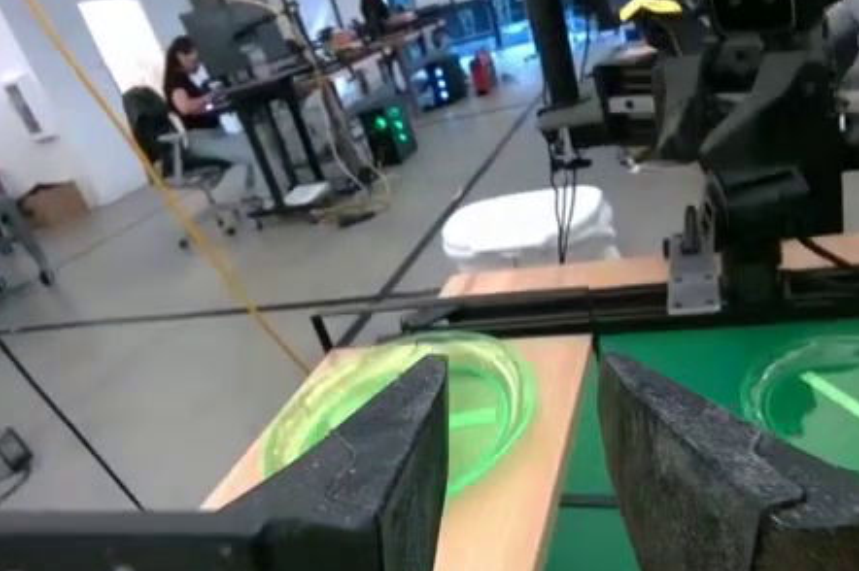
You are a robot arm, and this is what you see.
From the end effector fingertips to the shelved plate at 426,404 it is 31mm.
